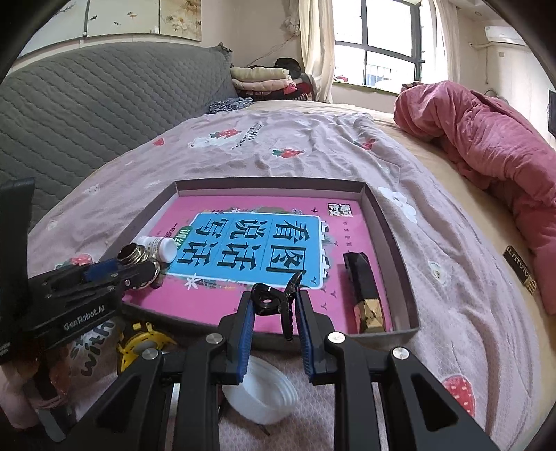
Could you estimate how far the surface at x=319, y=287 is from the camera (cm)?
18.7 cm
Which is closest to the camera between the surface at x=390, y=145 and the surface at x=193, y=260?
the surface at x=193, y=260
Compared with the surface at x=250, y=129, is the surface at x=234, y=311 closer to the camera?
yes
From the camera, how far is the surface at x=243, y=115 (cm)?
80.1 cm
